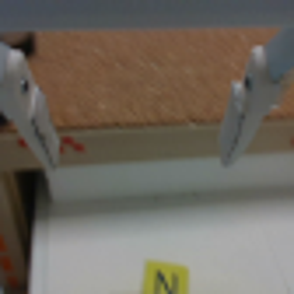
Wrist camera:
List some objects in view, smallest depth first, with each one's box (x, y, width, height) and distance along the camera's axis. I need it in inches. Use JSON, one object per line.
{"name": "yellow sticky note", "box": [144, 262, 45, 32], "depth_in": 10.8}
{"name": "brown cardboard box", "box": [0, 175, 28, 115], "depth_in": 12.9}

